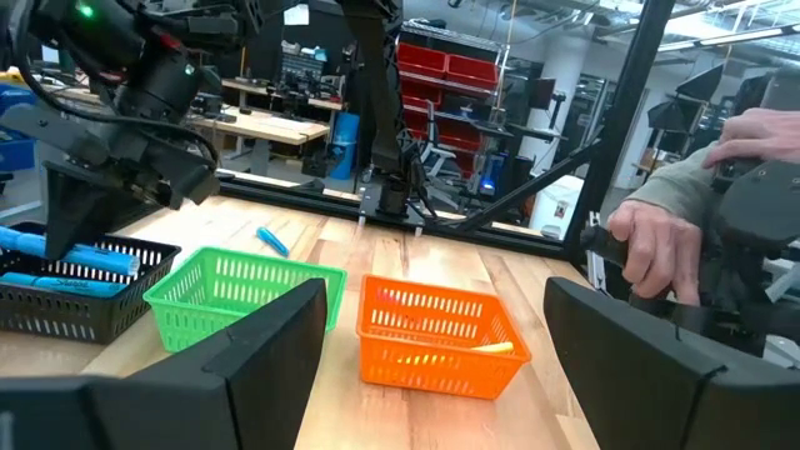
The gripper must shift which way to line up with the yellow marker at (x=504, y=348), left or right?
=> Right!
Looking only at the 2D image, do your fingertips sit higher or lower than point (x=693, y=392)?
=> The fingertips are higher in the 2D image.
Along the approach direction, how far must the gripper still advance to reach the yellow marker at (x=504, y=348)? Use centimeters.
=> That'd be 21.5 centimeters.
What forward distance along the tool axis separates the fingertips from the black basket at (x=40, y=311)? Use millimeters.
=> That'd be 177 millimeters.
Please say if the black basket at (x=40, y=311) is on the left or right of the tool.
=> left
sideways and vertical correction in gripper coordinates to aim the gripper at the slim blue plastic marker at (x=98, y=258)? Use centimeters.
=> You'd move 28.1 centimeters to the left and 9.0 centimeters down.
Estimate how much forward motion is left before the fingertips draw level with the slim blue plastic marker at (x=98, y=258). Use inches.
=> Roughly 8.9 inches ahead of the tips.
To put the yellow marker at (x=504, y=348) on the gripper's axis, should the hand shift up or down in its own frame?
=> In the gripper frame, the vertical direction toward the yellow marker at (x=504, y=348) is down.
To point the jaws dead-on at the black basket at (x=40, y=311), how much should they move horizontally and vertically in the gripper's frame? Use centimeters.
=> In the gripper's own frame, pointing the fingers straight at the black basket at (x=40, y=311) calls for a shift of 29.7 centimeters to the left and 11.4 centimeters down.
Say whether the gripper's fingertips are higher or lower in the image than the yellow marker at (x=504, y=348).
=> The gripper's fingertips are higher in the image.
